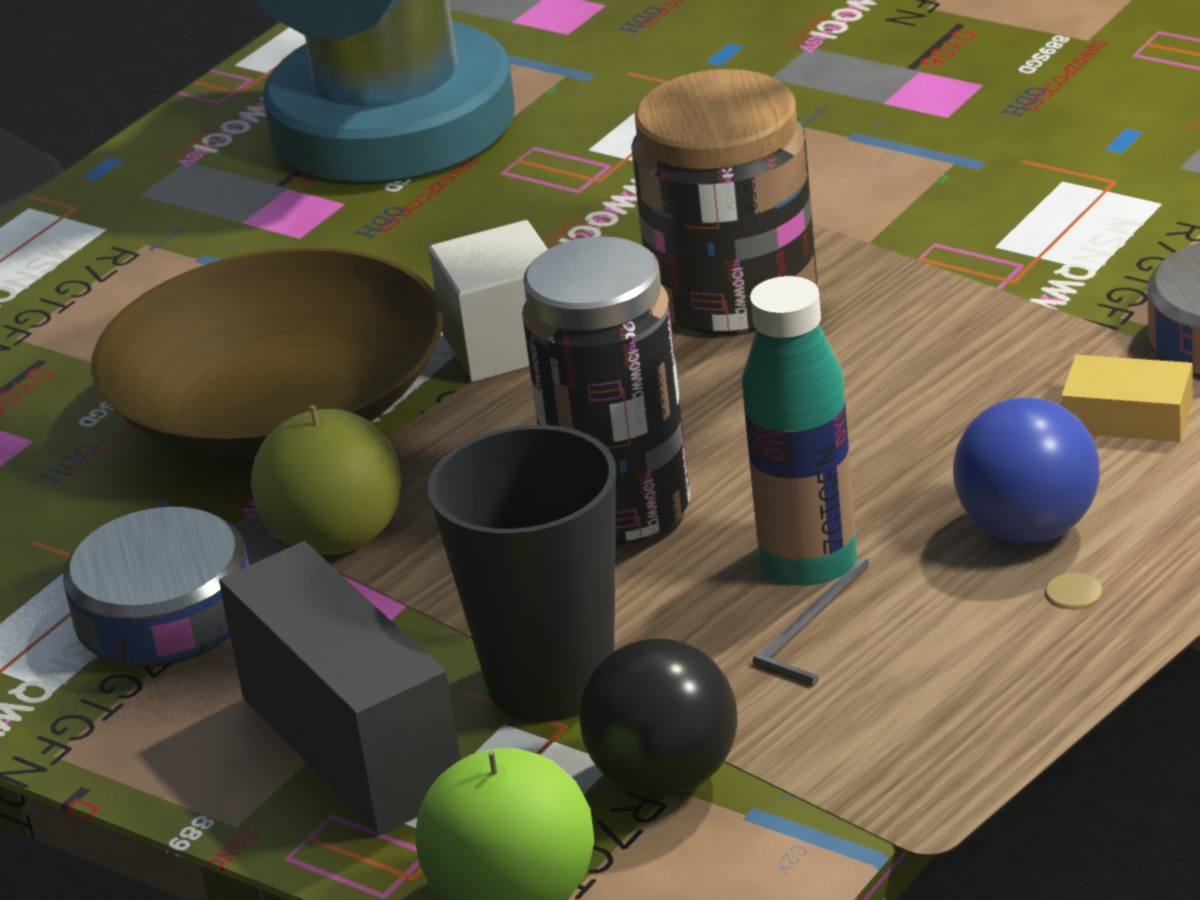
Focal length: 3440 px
How far apart are the jar seen at x=611, y=370 and the block seen at x=1130, y=397 in real space, point to point? (in metres) Number only.
0.26
Could you check if the block seen at x=1130, y=397 is closer to the camera than 3 m? True or false?
true
How far off is the surface at x=529, y=550 from whoever took this picture? (in metres) Number only.
1.45
Range to the hex key seen at x=800, y=623? (in metres) Number only.
1.54
Tell me the distance from the camera to the jar seen at x=611, y=370. (in metres) Number only.
1.56
Now find how far the surface at x=840, y=878 is from the hex key seen at x=800, y=623. (in metres) Number only.
0.17
How far would I have to move to get from the surface at x=640, y=815 to the surface at x=413, y=499 in a straight line? (in metres) Number only.
0.27
